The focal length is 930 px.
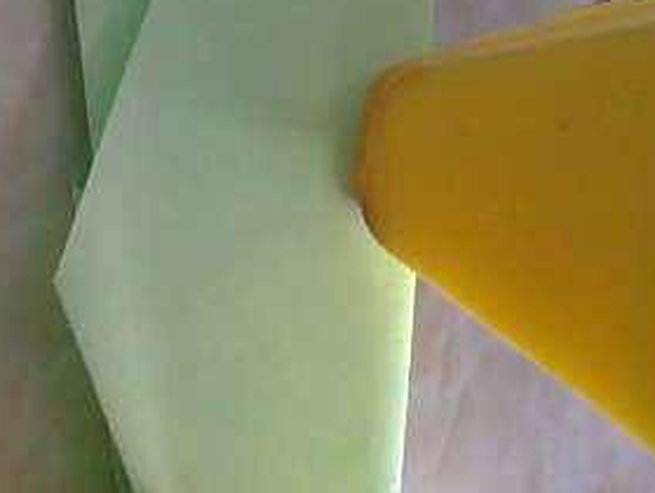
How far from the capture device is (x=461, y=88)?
77 mm

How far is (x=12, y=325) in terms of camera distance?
0.08m

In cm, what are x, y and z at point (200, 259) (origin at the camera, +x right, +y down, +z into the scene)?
(-1.3, 0.1, 9.4)

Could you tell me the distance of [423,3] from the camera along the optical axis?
0.11 m

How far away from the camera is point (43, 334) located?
8.7 cm

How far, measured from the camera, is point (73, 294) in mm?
87

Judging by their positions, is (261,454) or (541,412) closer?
(261,454)

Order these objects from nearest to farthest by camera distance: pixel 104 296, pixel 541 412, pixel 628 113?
1. pixel 628 113
2. pixel 104 296
3. pixel 541 412

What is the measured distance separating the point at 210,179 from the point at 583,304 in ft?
0.13

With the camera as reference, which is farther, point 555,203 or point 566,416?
point 566,416

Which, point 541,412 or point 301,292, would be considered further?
point 541,412

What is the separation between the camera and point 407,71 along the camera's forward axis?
0.09 metres

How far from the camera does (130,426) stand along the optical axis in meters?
0.09

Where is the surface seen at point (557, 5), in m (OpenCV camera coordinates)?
(0.045, -0.048, 0.195)

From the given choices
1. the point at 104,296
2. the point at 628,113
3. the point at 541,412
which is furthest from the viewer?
the point at 541,412

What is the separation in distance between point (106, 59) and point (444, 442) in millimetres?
100

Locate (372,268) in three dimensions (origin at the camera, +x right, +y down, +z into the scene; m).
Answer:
(0.005, 0.003, 0.108)

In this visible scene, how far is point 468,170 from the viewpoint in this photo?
0.08 metres

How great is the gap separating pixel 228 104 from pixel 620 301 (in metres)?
0.04

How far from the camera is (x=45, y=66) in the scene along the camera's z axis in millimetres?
85

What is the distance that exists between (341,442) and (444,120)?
0.04 m

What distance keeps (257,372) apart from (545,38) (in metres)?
0.04
